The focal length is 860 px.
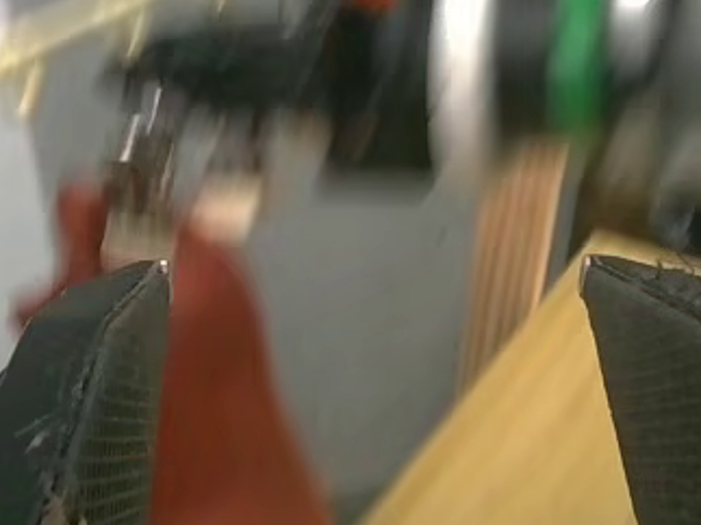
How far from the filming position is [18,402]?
0.07 m

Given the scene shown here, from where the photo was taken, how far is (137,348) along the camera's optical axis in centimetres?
8.3

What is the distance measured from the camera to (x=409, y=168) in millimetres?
226

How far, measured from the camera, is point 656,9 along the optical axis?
0.20 meters

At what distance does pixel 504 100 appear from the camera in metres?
0.21

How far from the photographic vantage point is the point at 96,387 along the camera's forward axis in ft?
0.23

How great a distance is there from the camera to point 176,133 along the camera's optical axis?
23.0 centimetres

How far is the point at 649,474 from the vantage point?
9.0cm

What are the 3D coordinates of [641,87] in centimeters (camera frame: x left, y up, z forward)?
(-6.9, 4.2, 20.4)

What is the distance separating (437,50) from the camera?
0.21m

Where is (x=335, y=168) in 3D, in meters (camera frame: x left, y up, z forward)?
(0.005, 0.026, 0.233)

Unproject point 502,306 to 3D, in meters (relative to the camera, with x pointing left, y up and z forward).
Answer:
(-0.098, -0.028, 0.564)
